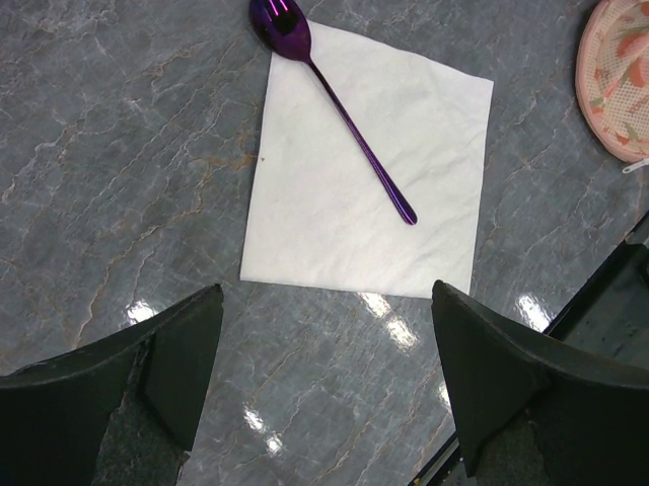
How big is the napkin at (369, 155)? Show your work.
True span ≈ 20.4 cm
Edge pixels: (354, 290), (383, 44)
Span in pixels = √((383 − 354)² + (290 − 44)²) = 248 px
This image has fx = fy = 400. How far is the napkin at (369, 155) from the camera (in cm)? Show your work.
Distance from the camera = focal length × true span / span in pixels = 400 × 20.4 / 248 = 32.9 cm
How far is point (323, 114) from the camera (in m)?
0.311
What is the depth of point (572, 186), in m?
0.397
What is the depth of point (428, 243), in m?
0.342
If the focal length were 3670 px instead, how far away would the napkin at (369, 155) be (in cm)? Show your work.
Distance from the camera = focal length × true span / span in pixels = 3670 × 20.4 / 248 = 301.9 cm
